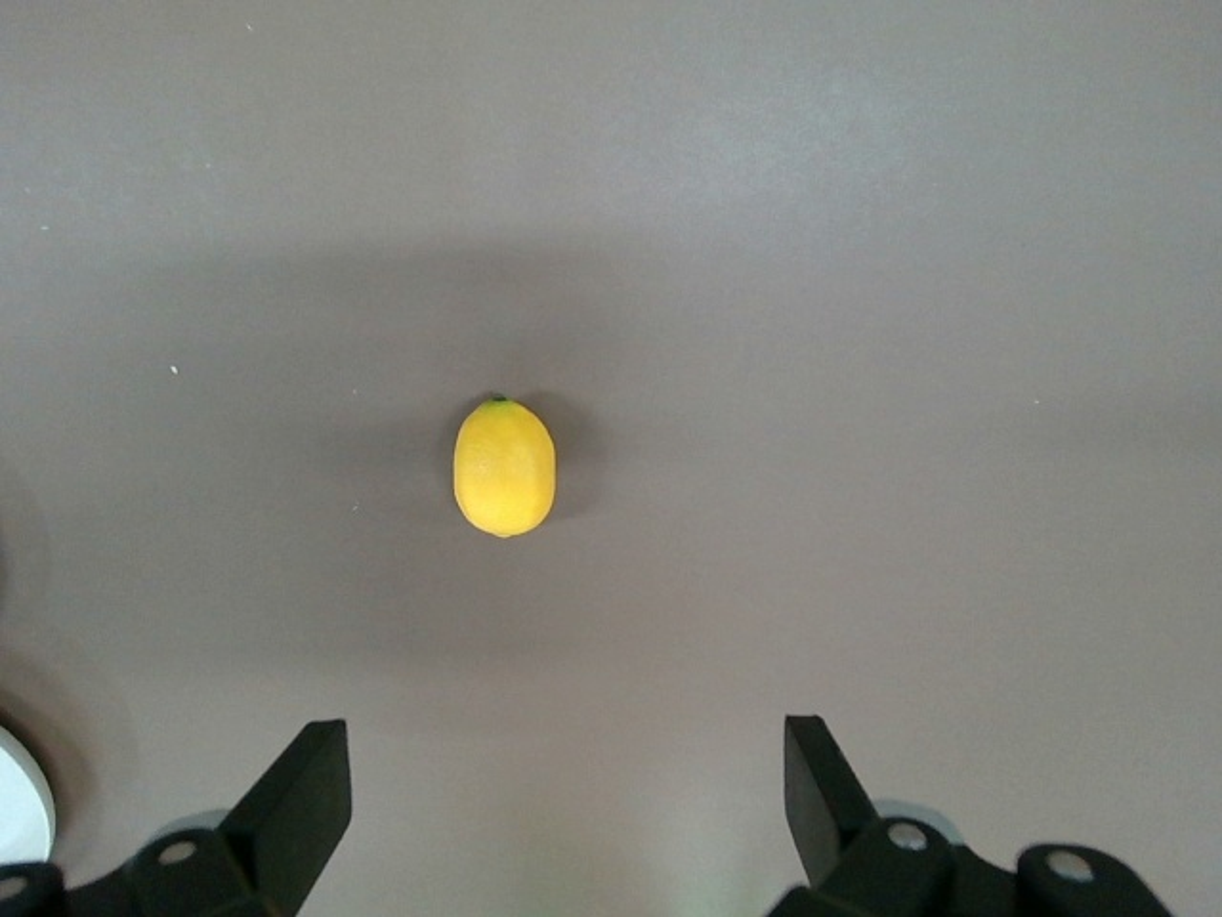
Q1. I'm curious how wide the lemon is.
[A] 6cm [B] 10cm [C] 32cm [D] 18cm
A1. [A] 6cm

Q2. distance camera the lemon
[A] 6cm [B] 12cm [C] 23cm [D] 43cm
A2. [D] 43cm

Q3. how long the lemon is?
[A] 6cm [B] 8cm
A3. [B] 8cm

